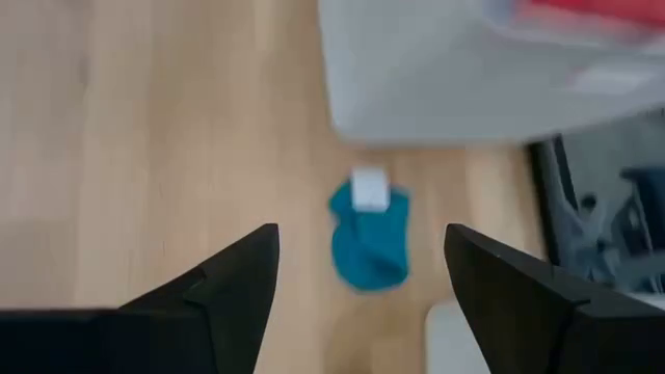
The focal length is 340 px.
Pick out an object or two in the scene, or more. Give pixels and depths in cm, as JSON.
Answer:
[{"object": "white tag", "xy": [370, 191], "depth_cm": 34.4}, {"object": "small teal fabric garment", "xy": [370, 236], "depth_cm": 31.3}]

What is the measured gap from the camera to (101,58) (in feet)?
0.980

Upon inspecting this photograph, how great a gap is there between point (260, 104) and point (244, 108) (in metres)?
0.017

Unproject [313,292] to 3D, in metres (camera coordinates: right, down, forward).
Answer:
(-0.018, 0.099, 0.317)

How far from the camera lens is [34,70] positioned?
279mm

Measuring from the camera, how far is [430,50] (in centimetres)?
16.8

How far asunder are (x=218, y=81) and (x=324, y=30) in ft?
0.406

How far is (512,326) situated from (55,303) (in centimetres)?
31.5

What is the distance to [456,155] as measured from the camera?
40.2 cm

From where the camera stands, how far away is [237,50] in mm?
343

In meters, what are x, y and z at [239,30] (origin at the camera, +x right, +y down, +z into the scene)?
(-0.097, -0.163, 0.349)

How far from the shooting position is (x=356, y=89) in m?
0.257

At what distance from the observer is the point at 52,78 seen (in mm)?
283

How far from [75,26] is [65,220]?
0.573 feet

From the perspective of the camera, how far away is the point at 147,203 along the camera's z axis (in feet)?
0.942

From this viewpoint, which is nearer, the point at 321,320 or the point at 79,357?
the point at 79,357

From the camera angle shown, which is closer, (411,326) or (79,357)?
(79,357)
